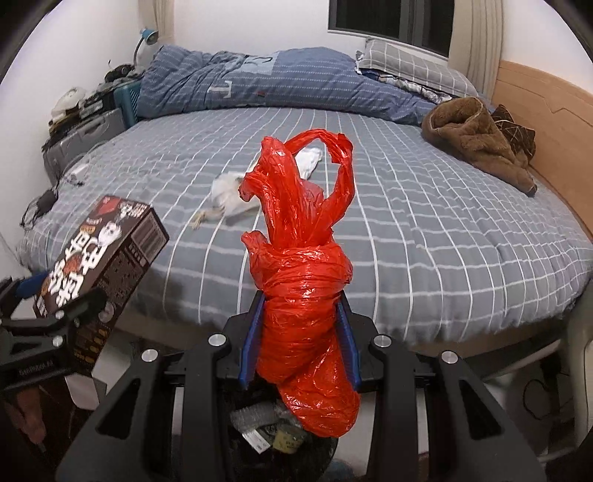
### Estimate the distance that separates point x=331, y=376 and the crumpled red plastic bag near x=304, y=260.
about 60 mm

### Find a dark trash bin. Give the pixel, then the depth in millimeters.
x=281, y=437, 418 mm

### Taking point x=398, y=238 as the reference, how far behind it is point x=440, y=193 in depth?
about 112 mm

